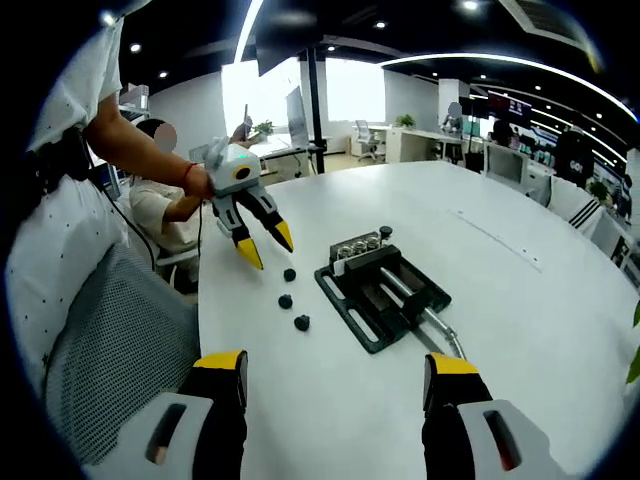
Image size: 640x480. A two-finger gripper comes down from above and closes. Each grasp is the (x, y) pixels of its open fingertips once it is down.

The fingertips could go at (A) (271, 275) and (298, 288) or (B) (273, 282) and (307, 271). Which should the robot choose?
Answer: B

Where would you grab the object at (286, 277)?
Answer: [[279, 273], [302, 280]]

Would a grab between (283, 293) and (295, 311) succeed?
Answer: Yes

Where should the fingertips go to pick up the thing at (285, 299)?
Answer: [[275, 293], [300, 313]]

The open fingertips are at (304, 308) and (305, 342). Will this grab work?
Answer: Yes

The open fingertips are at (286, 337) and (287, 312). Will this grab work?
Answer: No

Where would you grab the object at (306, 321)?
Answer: [[286, 328], [319, 320]]

